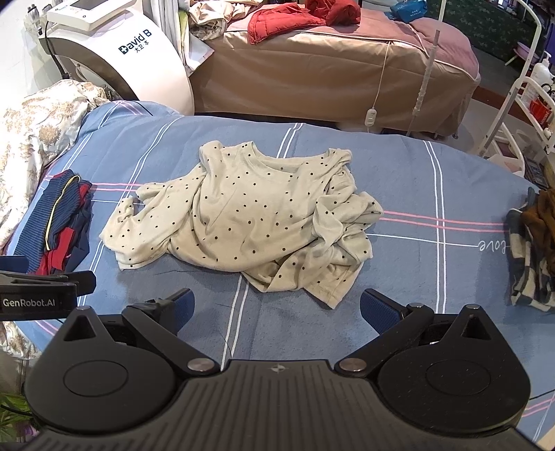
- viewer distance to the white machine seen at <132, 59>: 27.3in
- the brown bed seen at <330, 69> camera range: 38.3in
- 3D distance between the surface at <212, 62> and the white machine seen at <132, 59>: 18.2in
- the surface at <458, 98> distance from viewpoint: 36.9in
